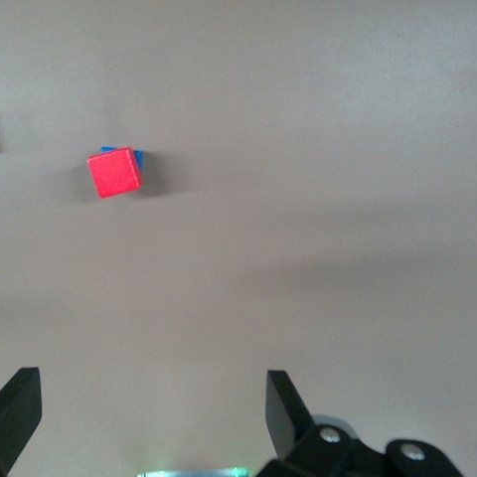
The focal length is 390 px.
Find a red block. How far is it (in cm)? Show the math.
Location: (114, 173)
Opposite edges: (93, 178), (136, 166)
Size in the image = √((136 - 93)² + (178 - 166)²) = 45 px
Actual size ≈ 5.2 cm
Distance = focal length · actual size / size in the image = 390 · 5.2 / 45 = 45.1 cm
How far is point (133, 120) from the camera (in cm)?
51.7
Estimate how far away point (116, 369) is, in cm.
60.5
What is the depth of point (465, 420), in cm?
62.9
